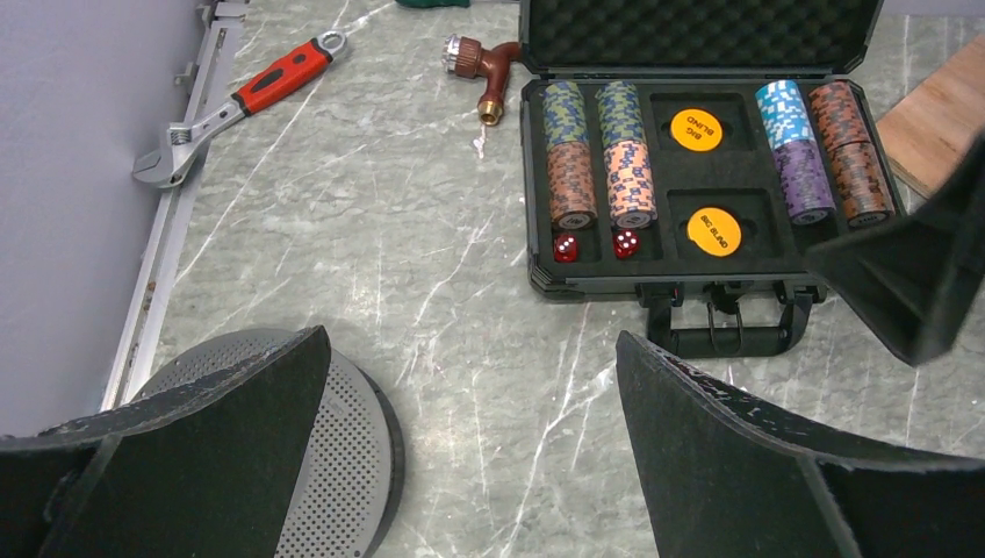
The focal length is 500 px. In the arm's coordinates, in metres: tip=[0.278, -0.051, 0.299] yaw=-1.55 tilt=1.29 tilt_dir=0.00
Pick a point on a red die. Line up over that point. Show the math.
Red die: at (566, 244)
Going straight down, the gripper lands at: (468, 438)
Error right in the image ≈ 0.078 m
Error up in the image ≈ 0.153 m
Image right, in the arm's axes = (cos(yaw), sin(yaw)) = (cos(-1.55), sin(-1.55)) = (0.021, -1.000)
Image up, in the arm's axes = (-sin(yaw), cos(yaw)) = (1.000, 0.021)
Move = error right * image right + error up * image up = 0.078 * (0.021, -1.000) + 0.153 * (1.000, 0.021) = (0.155, -0.075) m
New position = tip + move = (0.278, -0.051) + (0.155, -0.075) = (0.433, -0.126) m
Distance to move = sqrt(0.155^2 + (-0.075)^2) = 0.172 m
Lined up to begin with (within 0.02 m)? 0.172 >= 0.02, so no
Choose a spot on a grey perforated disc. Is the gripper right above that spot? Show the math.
Grey perforated disc: at (346, 494)
Going straight down, the gripper lands at: (468, 438)
Error right in the image ≈ -0.081 m
Error up in the image ≈ -0.043 m
Image right, in the arm's axes = (cos(yaw), sin(yaw)) = (cos(-1.55), sin(-1.55)) = (0.021, -1.000)
Image up, in the arm's axes = (-sin(yaw), cos(yaw)) = (1.000, 0.021)
Move = error right * image right + error up * image up = -0.081 * (0.021, -1.000) + (-0.043) * (1.000, 0.021) = (-0.045, 0.080) m
New position = tip + move = (0.278, -0.051) + (-0.045, 0.080) = (0.233, 0.029) m
Distance to move = sqrt((-0.045)^2 + 0.080^2) = 0.092 m
Lined up (within 0.02 m)? 0.092 >= 0.02, so no
